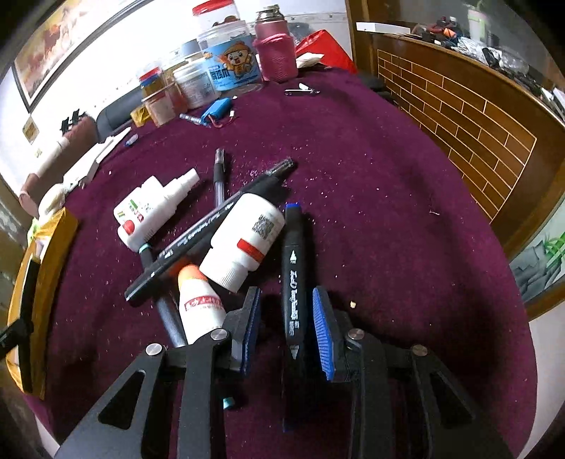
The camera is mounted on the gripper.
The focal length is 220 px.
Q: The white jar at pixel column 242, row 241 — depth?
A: 12.3cm
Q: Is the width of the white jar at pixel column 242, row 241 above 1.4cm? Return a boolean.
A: true
